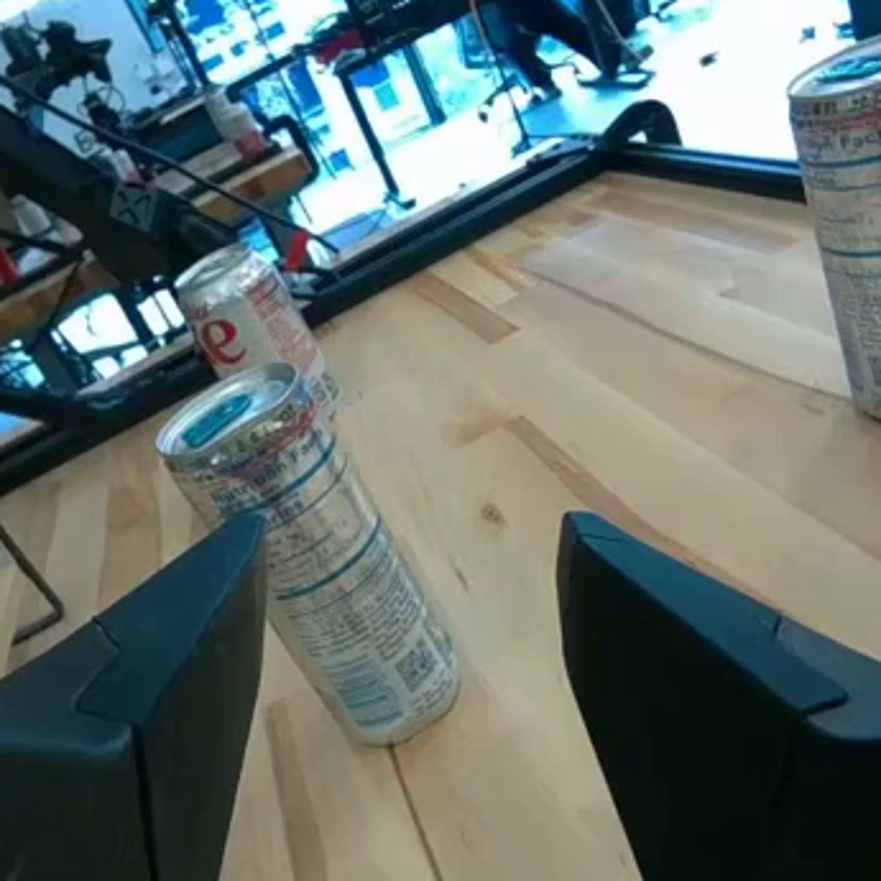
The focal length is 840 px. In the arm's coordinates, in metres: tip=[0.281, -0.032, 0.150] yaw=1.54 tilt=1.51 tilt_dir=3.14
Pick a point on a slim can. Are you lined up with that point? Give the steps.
Slim can: pixel (315, 563)
Going straight down, the gripper lands: below the picture
Error right in the picture: about -0.058 m
Error up in the picture: about 0.126 m
Picture right, in the arm's axes = (cos(yaw), sin(yaw)) = (cos(1.54), sin(1.54)) = (0.031, 1.000)
Picture up, in the arm's axes = (-sin(yaw), cos(yaw)) = (-1.000, 0.031)
Move = error right * picture right + error up * picture up = -0.058 * (0.031, 1.000) + 0.126 * (-1.000, 0.031) = (-0.128, -0.054) m
Target = tip + move = (0.281, -0.032) + (-0.128, -0.054) = (0.153, -0.086) m
Distance to move = sqrt((-0.128)^2 + (-0.054)^2) = 0.139 m
Lined up (within 0.02 m)? 0.139 >= 0.02, so no
